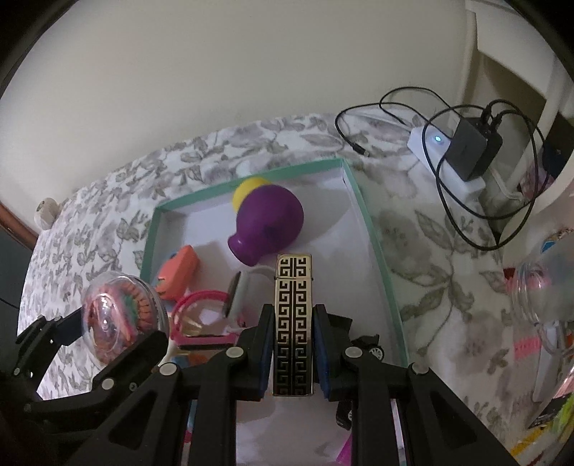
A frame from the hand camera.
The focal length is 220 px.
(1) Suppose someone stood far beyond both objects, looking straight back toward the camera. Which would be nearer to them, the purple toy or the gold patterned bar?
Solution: the purple toy
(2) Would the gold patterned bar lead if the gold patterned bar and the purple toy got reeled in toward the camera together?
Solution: yes
